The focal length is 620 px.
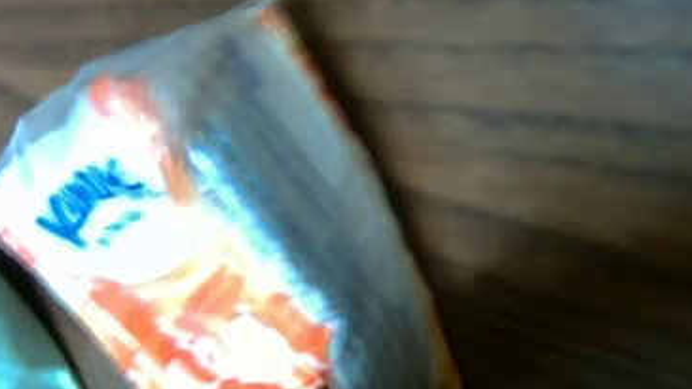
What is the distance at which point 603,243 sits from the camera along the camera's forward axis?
7.2 cm

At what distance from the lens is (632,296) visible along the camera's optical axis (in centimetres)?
7.2

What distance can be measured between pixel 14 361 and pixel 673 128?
18.6 centimetres

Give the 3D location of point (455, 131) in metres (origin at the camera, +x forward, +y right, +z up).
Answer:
(0.079, 0.014, 0.008)

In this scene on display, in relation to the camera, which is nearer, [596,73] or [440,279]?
[596,73]

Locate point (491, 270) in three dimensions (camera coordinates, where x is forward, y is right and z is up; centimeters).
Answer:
(8.4, 2.0, -1.1)

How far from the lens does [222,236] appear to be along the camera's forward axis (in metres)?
0.079

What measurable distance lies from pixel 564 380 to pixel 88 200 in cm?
7.0

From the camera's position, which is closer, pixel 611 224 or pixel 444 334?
pixel 611 224

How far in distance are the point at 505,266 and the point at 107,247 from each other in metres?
0.055

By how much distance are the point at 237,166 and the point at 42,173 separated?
3.0cm

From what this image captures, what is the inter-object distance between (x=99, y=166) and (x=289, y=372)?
37 mm

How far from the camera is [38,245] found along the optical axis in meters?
0.095

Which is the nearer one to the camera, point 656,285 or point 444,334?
point 656,285

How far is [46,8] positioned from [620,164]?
110mm

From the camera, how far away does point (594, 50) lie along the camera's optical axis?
0.064 metres

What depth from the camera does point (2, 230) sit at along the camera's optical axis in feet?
0.315

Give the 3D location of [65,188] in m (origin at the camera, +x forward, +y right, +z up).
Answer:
(0.085, -0.037, 0.001)

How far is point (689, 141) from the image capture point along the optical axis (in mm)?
61

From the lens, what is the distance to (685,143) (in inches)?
2.42

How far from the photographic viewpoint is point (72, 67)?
12.7 centimetres
